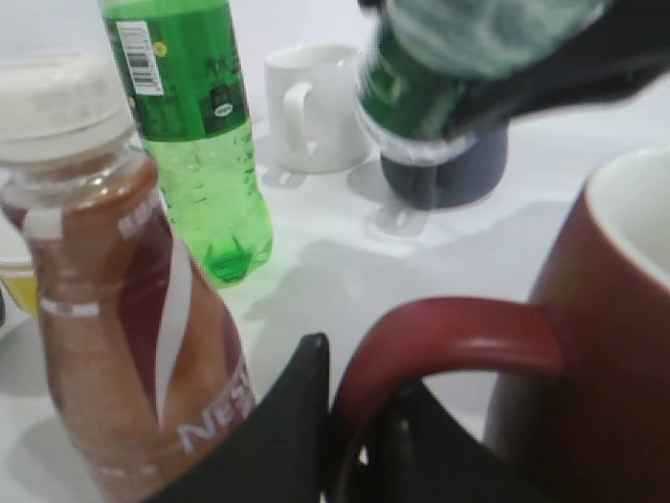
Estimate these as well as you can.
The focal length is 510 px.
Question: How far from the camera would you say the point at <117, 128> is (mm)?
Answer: 124

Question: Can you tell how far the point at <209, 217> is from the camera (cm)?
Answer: 29.1

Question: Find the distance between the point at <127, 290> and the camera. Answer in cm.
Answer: 13.2

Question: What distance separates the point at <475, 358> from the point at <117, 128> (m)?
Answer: 0.098

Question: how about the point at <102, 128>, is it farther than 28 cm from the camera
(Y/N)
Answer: N

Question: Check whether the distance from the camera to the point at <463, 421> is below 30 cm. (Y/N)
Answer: Y

